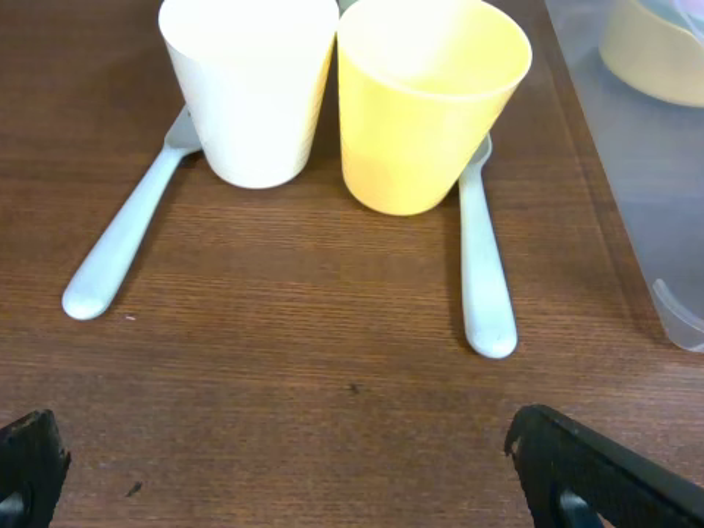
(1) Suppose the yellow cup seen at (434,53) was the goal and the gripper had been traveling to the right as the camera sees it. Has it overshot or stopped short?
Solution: Stopped short
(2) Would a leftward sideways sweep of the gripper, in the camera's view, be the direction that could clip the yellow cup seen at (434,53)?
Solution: No
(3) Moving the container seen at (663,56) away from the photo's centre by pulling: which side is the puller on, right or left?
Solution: Right
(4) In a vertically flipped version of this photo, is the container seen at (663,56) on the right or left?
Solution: Right
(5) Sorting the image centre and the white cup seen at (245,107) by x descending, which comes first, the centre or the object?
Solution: The centre
